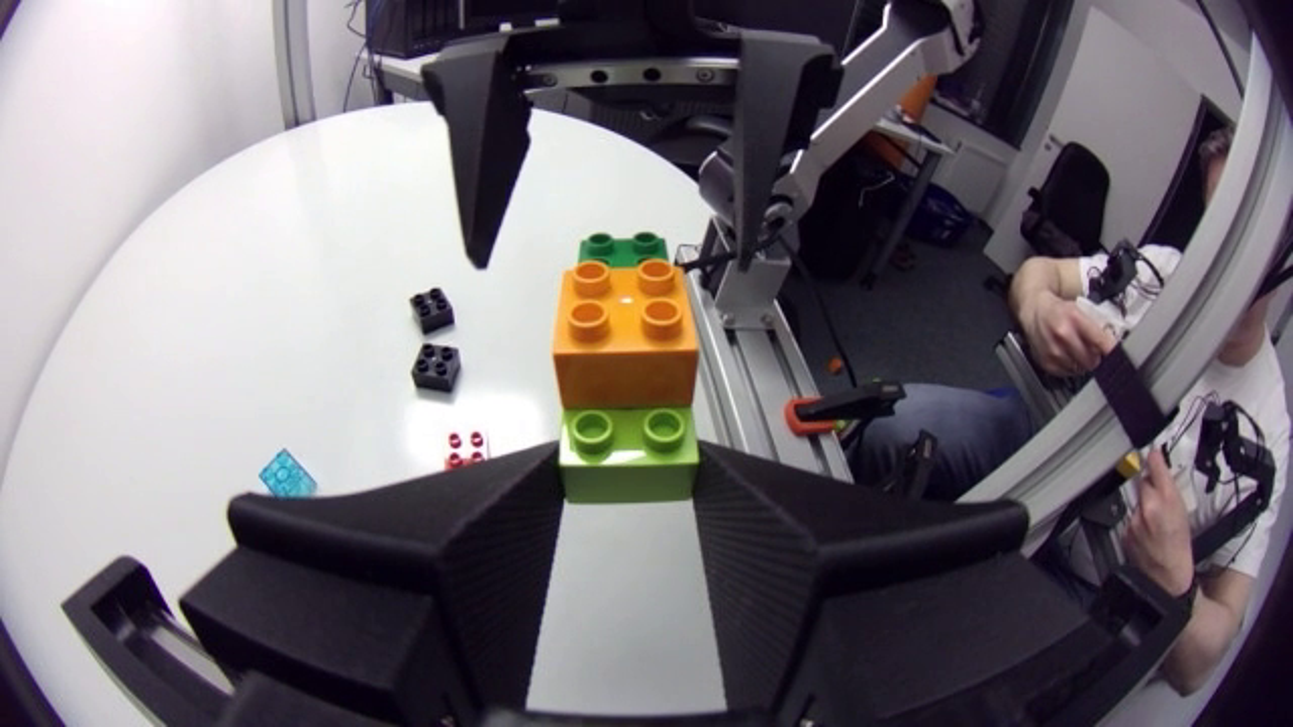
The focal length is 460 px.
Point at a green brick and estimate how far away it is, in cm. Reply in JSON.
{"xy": [631, 455], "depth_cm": 10.5}
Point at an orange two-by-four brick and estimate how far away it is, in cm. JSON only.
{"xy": [627, 354], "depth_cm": 10.4}
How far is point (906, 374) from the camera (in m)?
1.423
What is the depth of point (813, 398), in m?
0.332
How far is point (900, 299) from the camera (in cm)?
173.8
